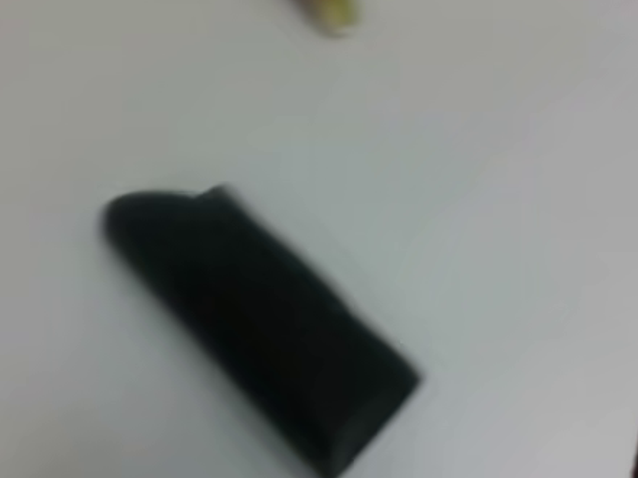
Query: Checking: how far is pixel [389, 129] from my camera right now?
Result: 49.0 cm
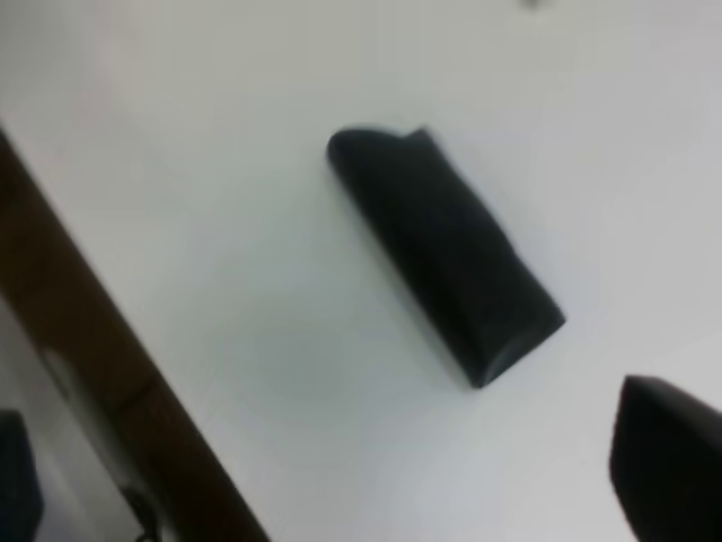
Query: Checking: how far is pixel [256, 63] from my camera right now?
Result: 46.8 cm
